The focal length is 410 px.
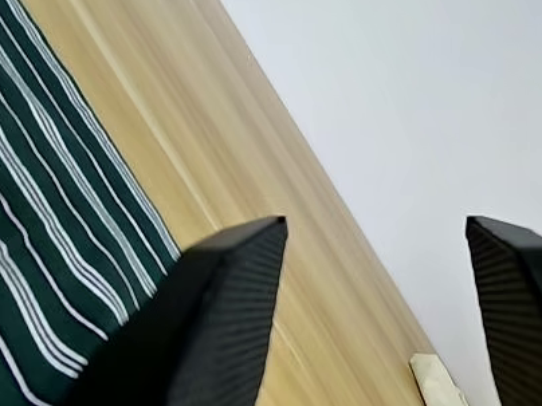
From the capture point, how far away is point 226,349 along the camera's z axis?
71 millimetres

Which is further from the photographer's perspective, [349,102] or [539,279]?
[349,102]

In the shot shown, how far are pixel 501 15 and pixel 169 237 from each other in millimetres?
560

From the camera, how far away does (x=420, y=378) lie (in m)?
0.52

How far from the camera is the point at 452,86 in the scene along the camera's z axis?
58.1cm

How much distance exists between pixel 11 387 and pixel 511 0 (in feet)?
2.20

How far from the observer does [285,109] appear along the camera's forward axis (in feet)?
2.19

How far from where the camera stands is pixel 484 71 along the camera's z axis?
0.56m

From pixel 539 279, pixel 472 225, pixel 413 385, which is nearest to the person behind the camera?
pixel 539 279

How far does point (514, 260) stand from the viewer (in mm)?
65

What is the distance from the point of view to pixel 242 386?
0.256 feet

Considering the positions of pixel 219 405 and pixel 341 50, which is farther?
pixel 341 50

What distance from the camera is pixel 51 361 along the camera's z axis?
0.16 metres

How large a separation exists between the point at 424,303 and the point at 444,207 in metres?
0.17

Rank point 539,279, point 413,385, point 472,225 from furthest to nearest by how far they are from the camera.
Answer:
point 413,385
point 472,225
point 539,279

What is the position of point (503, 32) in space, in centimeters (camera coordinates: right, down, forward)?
(33.6, -24.9, 54.4)

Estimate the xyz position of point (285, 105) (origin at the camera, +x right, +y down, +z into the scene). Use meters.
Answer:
(0.024, -0.159, 0.664)

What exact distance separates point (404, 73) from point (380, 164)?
146 mm

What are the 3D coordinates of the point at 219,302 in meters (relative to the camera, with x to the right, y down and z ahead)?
(-0.008, 0.016, 0.067)

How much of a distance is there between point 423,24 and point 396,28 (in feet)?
0.13

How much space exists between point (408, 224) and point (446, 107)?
0.20 meters

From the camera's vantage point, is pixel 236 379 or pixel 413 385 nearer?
pixel 236 379

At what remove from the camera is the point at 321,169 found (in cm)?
67.7
